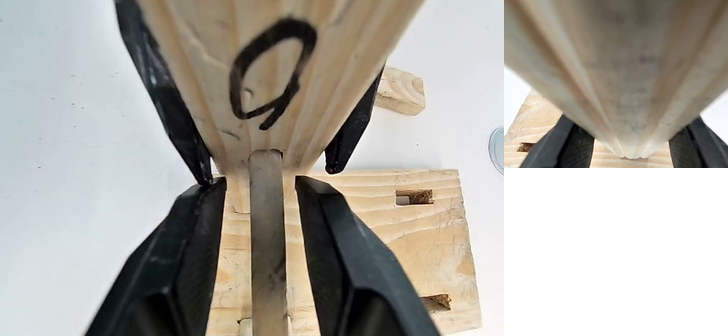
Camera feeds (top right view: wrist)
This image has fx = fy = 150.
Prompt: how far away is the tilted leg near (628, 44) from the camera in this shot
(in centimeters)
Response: 3.6 centimeters.

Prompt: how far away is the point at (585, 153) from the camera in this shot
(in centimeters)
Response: 7.5 centimeters.

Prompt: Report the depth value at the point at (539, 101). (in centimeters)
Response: 19.7 centimeters.

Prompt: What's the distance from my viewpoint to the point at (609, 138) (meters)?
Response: 0.074 meters.

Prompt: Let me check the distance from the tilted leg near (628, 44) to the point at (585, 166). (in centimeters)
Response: 6.6 centimeters.

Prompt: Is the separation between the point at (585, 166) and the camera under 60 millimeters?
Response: No.

